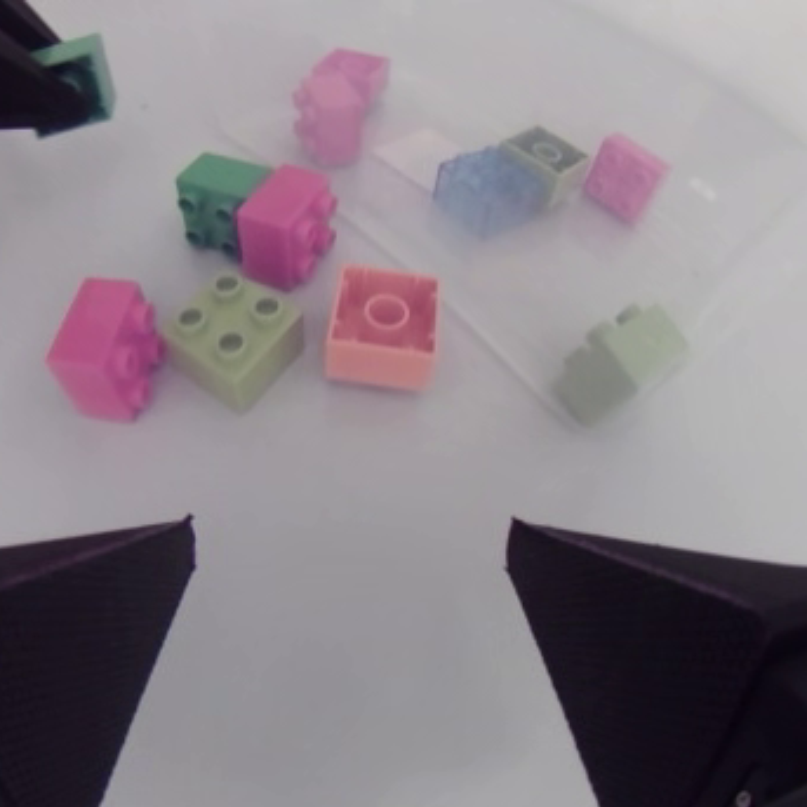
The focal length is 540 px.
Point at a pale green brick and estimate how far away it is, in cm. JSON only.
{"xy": [234, 337], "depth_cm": 15.0}
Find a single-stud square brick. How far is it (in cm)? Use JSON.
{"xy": [382, 330], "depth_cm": 15.5}
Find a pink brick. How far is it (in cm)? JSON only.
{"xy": [109, 344], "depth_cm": 13.4}
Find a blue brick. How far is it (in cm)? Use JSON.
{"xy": [490, 189], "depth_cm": 19.5}
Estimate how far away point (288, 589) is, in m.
0.14
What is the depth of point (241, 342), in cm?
15.1
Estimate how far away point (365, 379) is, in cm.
16.2
